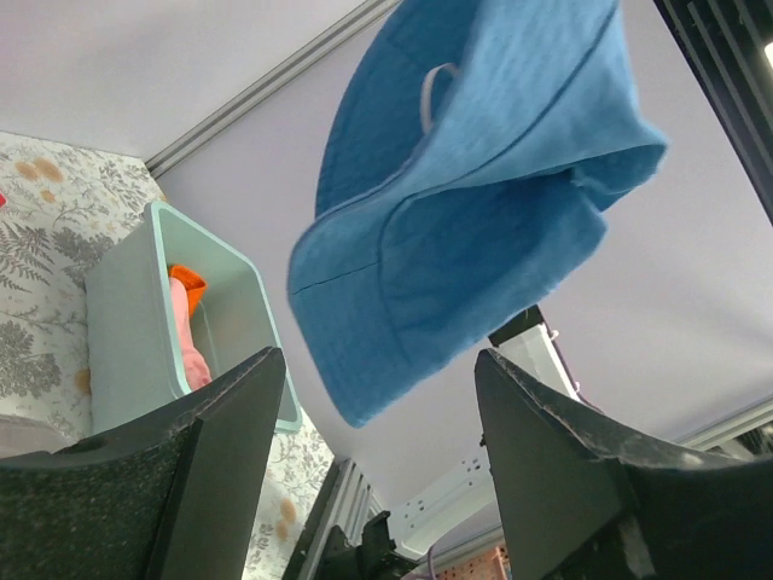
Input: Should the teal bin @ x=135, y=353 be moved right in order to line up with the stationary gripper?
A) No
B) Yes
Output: B) Yes
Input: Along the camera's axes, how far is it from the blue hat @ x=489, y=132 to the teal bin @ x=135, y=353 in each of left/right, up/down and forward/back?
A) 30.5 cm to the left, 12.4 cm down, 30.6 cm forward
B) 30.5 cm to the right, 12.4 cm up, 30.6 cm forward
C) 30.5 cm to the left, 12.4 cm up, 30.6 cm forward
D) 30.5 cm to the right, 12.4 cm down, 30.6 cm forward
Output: A) 30.5 cm to the left, 12.4 cm down, 30.6 cm forward
